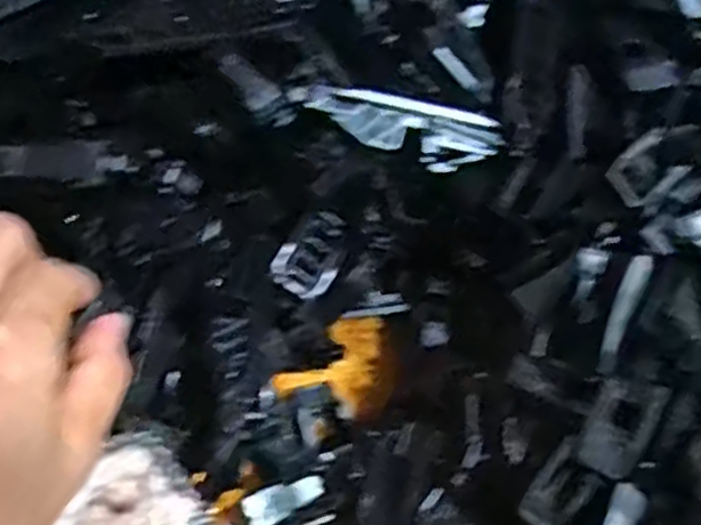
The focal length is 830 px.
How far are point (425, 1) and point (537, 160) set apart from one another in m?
0.071

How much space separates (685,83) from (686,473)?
140mm

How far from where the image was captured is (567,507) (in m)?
0.260

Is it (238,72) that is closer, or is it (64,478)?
(64,478)

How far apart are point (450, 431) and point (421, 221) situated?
7.8cm

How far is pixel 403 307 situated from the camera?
34.5 centimetres

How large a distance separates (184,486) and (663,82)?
0.221m

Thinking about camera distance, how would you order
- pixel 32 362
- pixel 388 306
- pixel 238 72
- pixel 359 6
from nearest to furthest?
pixel 32 362, pixel 238 72, pixel 359 6, pixel 388 306

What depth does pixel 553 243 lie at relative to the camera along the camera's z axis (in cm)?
29.4

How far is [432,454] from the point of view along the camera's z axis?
294 mm

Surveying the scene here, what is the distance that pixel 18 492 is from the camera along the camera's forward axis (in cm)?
21.4

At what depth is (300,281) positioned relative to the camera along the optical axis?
306mm

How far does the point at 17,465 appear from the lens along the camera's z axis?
0.696 ft

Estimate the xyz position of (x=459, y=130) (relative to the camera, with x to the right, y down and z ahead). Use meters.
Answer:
(0.039, -0.046, 0.293)

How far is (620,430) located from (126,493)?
0.166m

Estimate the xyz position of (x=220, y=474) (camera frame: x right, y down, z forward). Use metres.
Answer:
(-0.048, 0.079, 0.314)

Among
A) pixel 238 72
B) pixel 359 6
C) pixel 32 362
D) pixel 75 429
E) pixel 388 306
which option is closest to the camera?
pixel 32 362

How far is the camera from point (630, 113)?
0.972 ft

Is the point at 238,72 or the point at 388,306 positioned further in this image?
the point at 388,306

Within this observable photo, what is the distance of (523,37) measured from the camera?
0.983 ft

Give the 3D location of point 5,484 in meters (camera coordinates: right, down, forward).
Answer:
(-0.086, 0.055, 0.211)

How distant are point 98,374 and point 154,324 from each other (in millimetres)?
45

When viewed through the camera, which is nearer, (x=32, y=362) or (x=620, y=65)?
(x=32, y=362)
